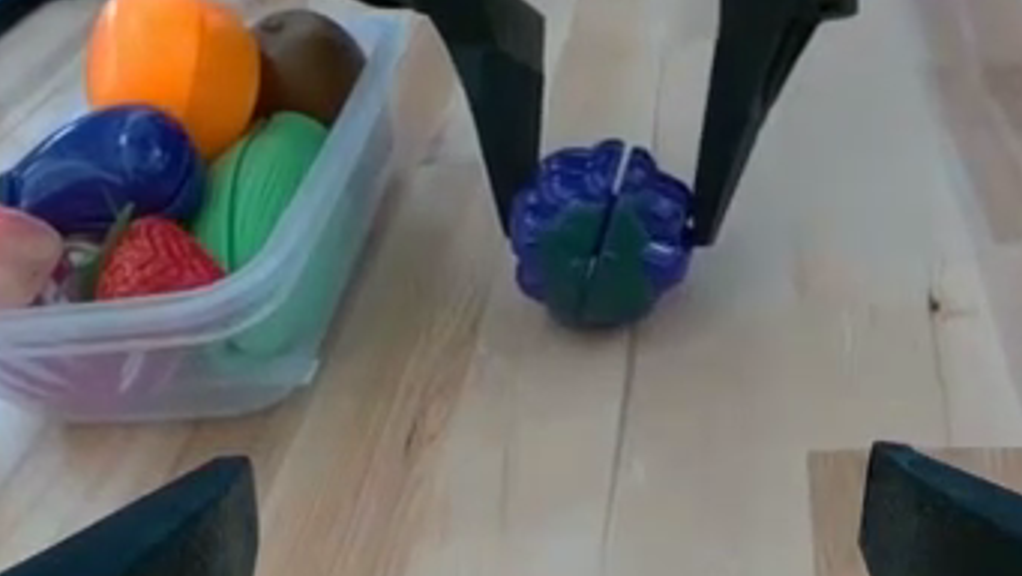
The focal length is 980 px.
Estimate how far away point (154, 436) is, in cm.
28.1
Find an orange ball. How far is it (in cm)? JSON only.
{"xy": [169, 49], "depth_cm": 28.0}
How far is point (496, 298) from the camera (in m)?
0.294
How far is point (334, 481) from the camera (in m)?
0.250
